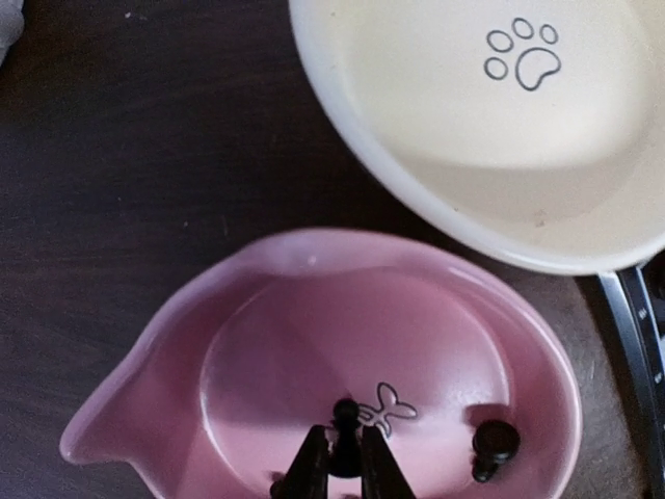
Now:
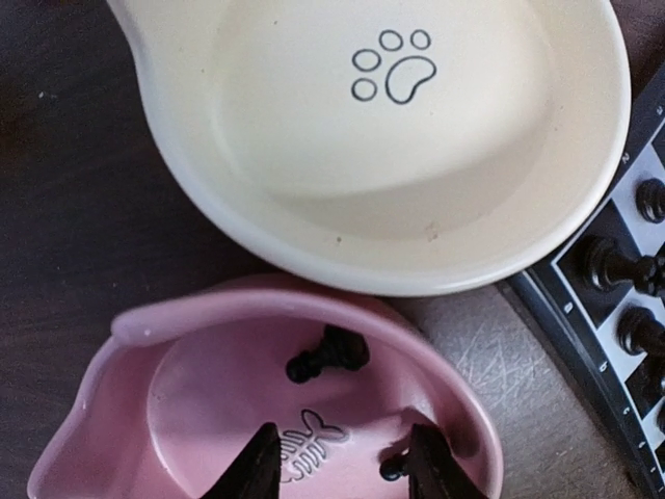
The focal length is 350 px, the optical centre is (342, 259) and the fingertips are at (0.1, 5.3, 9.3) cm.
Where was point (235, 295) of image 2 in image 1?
[395, 239]
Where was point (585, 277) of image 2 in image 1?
[661, 288]
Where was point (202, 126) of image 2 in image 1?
[331, 64]
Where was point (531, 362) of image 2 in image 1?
[593, 364]
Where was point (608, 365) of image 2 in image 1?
[662, 377]
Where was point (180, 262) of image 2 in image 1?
[270, 208]
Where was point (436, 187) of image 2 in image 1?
[549, 176]
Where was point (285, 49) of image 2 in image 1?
[422, 11]
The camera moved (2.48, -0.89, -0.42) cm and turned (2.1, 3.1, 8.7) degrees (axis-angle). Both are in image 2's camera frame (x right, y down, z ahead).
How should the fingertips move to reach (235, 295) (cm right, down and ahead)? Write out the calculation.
Same point in image 1: (395, 239)
Lens distortion: small
With the camera's turn undone = (395, 239) rotated by (-2.1, -3.1, -8.7) degrees = (373, 246)
Shift in x = 373 − 235 = 138 px
Pixels from centre = 373 − 342 = 31 px
Depth = (focal length × move right − pixels from centre × move ahead) / shift = (350 × 2.48 − 31 × (-0.42)) / 138 = (868 − (-13.02)) / 138 = 881.02 / 138 = 6.4 cm
Right of the camera = (x − centre x) × depth / focal length = (235 − 342) × 6.4 / 350 = -2.0 cm
Down from the camera = (y − centre y) × depth / focal length = (295 − 259) × 6.4 / 350 = 0.7 cm
From the fingertips = (right, down, depth) − fingertips = (-2.0, 0.7, 6.4) − (0.1, 5.3, 9.3) = (-2.1, -4.6, -2.9) cm
Between the fingers? no
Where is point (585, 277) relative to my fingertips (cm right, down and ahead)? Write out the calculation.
Same point in image 1: (661, 288)
Lens distortion: too large to triangulate
Depth ≈ 9.2 cm
Right of the camera ≈ 7.7 cm
Down from the camera ≈ 0.5 cm
From the fingertips = (right, down, depth) − fingertips = (7.7, 0.5, 9.2) − (0.1, 5.3, 9.3) = (7.6, -4.8, -0.1) cm
Between the fingers? no
